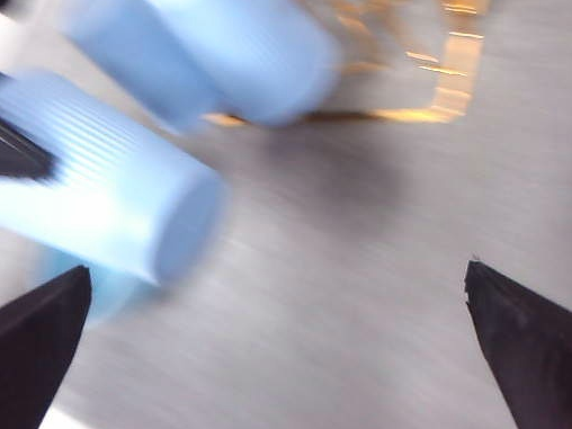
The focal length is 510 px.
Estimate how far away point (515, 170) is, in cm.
27.5
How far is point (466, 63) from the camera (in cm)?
31.7
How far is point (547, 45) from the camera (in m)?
0.29
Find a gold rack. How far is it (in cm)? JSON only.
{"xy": [457, 76], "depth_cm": 31.8}
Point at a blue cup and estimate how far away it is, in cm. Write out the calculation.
Pixel: (127, 203)
Opposite edges: (56, 247), (114, 110)
Size in the image = √((114 - 56)² + (247 - 110)²) = 149 px
Real size ≈ 5.9 cm
Depth = focal length × real size / size in the image = 510 × 5.9 / 149 = 20.2 cm
